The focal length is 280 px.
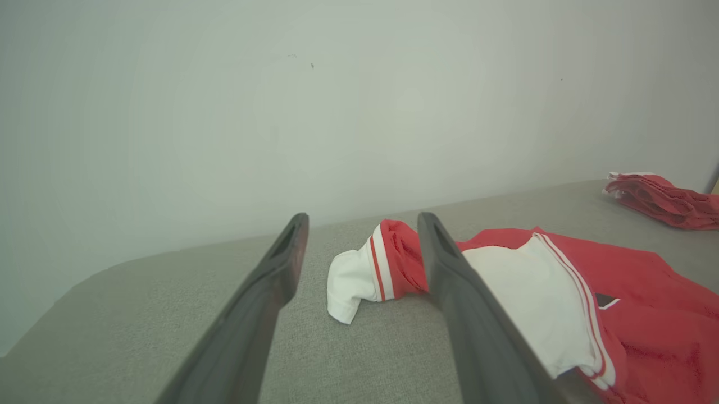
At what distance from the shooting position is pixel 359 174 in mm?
583

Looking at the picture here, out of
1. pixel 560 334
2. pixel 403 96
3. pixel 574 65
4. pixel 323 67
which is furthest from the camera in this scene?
pixel 574 65

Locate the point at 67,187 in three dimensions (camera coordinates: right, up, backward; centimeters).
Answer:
(-51.5, 1.4, -45.7)

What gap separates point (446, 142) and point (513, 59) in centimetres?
21.8

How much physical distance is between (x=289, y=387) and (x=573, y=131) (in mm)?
826

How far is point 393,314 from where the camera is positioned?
0.867ft

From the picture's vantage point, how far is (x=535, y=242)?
28.4 centimetres

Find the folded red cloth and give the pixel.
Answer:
[669, 198]

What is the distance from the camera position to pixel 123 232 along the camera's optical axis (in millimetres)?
511

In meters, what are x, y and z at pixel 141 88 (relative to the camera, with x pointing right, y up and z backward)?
(-0.353, 0.173, -0.431)

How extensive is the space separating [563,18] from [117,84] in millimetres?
860

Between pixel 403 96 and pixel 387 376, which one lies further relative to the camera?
pixel 403 96

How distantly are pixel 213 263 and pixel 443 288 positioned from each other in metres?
0.36

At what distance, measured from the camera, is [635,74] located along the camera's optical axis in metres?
0.66

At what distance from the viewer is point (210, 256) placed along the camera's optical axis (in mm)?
385

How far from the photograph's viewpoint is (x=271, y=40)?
0.45 meters

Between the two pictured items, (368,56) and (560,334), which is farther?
(368,56)

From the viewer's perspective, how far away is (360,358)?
0.746 feet
